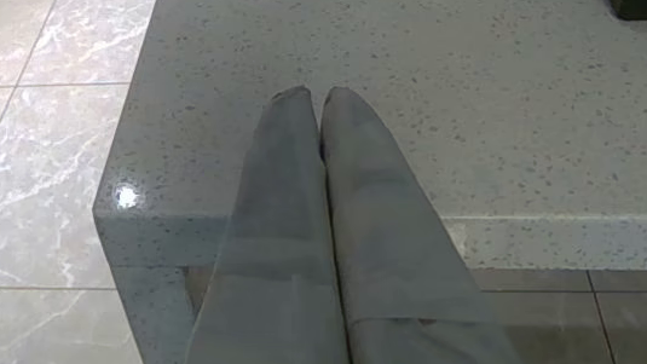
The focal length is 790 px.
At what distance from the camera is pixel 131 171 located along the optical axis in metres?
0.413

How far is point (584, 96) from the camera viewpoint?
45.6 cm

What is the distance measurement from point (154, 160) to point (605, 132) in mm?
244

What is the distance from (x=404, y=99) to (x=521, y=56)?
0.260ft

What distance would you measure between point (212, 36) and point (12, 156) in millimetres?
1232

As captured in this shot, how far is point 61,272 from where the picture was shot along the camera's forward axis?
140.6 cm

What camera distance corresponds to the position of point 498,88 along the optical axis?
462mm

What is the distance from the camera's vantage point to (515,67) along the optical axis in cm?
47.3

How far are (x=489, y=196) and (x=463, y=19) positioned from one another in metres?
0.139

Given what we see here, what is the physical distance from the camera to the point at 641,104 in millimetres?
450

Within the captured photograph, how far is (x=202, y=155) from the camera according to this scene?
42.4 cm

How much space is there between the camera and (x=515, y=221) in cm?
40.2

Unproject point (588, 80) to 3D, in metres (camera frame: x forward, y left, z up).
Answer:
(0.463, -0.149, 0.058)

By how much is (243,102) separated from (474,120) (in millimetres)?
131

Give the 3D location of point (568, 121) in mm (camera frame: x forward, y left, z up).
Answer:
(445, -132, 33)

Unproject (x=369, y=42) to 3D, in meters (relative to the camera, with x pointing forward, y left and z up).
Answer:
(0.491, -0.026, 0.086)

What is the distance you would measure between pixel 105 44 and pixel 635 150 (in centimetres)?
166.3

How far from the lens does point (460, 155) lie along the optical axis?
43.1 cm
